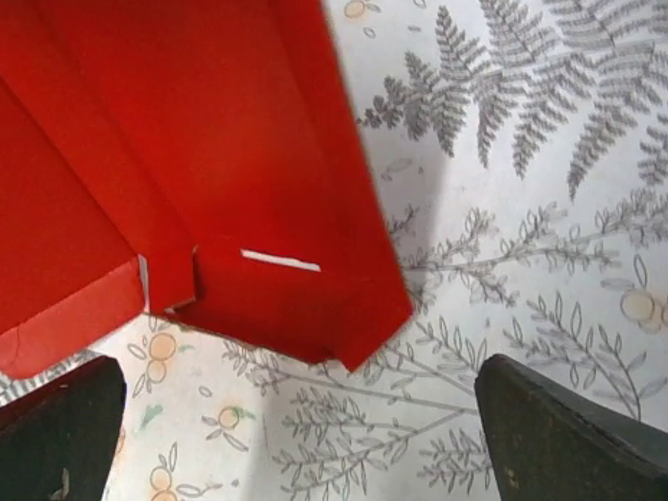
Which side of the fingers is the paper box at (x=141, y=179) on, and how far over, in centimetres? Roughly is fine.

left 6

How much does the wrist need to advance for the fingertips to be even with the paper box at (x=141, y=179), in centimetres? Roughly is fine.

9

